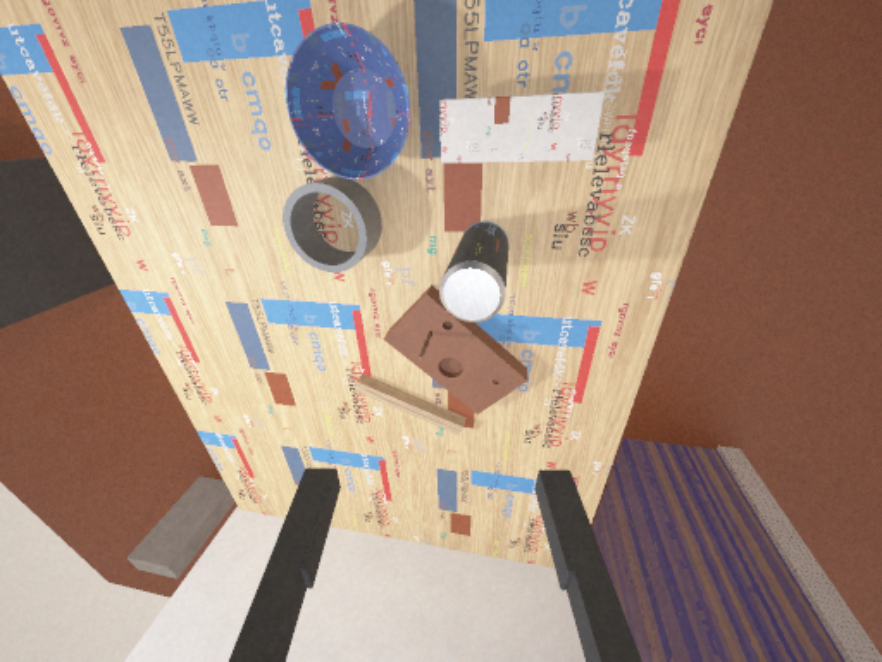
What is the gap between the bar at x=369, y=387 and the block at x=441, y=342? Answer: About 4.0 centimeters
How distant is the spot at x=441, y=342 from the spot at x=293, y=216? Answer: About 21.7 centimeters
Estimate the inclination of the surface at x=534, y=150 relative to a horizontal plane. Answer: About 1°
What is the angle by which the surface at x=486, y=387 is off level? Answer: About 1°
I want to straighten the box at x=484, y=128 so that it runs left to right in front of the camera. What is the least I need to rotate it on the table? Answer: About 2°
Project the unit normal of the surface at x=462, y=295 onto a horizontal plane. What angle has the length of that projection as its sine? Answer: About 0°
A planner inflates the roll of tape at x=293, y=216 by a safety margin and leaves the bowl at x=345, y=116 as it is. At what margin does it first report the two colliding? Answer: About 1.1 centimeters
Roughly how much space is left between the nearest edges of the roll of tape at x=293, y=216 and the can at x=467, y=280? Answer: About 9.3 centimeters
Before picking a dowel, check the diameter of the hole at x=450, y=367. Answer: About 3.2 centimeters
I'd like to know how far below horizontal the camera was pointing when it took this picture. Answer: About 57°
